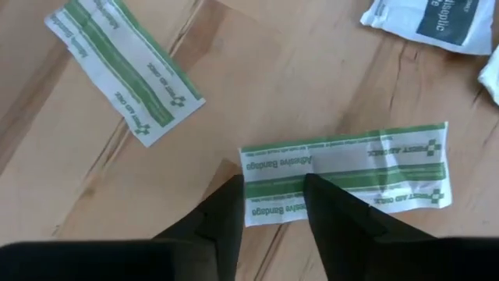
[request] If I drag the green strip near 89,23 straight toward the green-and-white strip packet near 366,157, which way does it move in the image, left or right?
[reply] right
[request] If one person said the green strip is left of the green-and-white strip packet near 366,157 and another said the green-and-white strip packet near 366,157 is left of the green strip, which claim would be right, the second claim or the first claim?
[reply] the first claim
[request] If the items were numbered upward starting from the bottom of the picture, which of the green-and-white strip packet near 366,157 or the green strip gets the smaller number?
[reply] the green-and-white strip packet
